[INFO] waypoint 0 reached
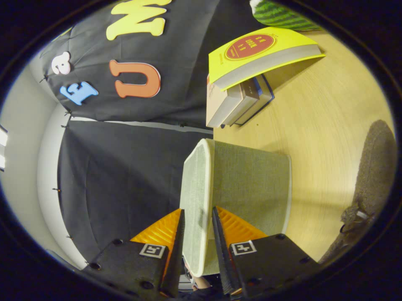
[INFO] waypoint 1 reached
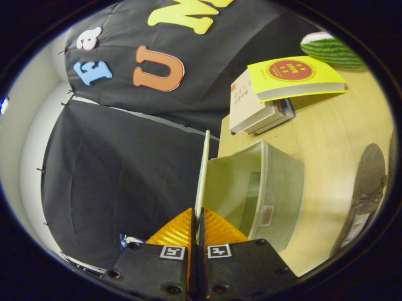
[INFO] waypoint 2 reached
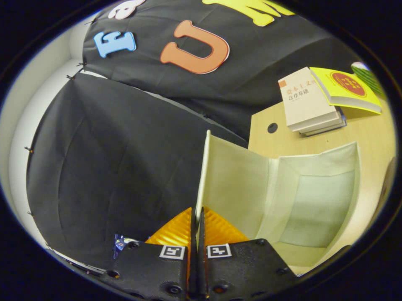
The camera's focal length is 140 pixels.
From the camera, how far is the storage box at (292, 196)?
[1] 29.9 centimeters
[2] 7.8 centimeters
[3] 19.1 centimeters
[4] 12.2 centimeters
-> 1
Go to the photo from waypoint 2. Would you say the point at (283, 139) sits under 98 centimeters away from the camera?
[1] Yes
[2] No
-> 1
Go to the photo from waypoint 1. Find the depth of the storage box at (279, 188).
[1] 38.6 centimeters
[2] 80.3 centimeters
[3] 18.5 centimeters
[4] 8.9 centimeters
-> 3
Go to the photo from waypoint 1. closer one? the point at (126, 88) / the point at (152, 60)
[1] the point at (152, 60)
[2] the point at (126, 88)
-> 1
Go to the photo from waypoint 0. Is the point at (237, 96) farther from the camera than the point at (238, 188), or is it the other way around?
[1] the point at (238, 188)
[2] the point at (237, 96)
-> 2
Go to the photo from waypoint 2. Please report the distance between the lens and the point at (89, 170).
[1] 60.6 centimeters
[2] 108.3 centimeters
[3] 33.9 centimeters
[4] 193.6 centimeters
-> 1
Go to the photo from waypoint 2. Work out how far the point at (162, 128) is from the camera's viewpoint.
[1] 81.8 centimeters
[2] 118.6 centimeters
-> 1
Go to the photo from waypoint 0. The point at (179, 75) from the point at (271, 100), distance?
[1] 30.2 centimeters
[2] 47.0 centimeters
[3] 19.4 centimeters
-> 2
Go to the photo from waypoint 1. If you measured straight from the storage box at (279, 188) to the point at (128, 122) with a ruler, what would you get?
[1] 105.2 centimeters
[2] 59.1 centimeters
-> 1
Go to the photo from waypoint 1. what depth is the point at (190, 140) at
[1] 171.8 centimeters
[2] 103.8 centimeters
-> 2
